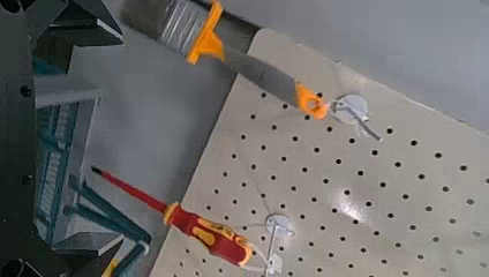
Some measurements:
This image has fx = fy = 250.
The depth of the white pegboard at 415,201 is 28.6 centimeters.
